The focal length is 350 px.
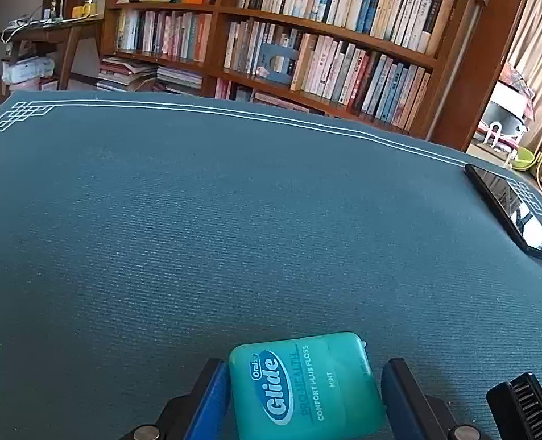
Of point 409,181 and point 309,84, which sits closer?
point 409,181

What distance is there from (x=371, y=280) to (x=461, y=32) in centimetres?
93.5

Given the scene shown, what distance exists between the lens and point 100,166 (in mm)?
257

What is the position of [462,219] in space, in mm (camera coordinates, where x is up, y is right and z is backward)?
(6, 177, -291)

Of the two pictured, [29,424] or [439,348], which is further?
[439,348]

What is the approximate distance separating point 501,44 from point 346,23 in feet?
1.629

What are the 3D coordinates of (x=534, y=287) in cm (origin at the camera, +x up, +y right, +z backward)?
(-4.9, 22.3, -23.0)

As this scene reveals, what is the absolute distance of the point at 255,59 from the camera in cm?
117.9

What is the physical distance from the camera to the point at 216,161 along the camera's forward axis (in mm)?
285

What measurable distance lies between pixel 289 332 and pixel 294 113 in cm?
31.3

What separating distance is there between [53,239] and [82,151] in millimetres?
115

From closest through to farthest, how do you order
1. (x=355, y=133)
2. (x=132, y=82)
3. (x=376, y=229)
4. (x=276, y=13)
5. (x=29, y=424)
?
(x=29, y=424) < (x=376, y=229) < (x=355, y=133) < (x=276, y=13) < (x=132, y=82)

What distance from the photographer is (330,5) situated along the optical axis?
37.78 inches

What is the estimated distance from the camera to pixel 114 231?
201 mm

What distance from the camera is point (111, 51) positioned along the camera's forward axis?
152.4 centimetres

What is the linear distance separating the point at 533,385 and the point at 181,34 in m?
1.568

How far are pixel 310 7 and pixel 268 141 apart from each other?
92.2cm

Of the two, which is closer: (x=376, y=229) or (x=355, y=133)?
(x=376, y=229)

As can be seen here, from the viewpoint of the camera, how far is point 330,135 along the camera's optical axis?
377mm

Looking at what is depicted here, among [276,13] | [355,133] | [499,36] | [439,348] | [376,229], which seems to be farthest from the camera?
[276,13]

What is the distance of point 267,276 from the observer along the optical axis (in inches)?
7.54

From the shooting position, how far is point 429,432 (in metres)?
0.067

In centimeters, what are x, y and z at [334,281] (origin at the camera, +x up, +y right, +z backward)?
(-3.5, 3.7, -19.7)
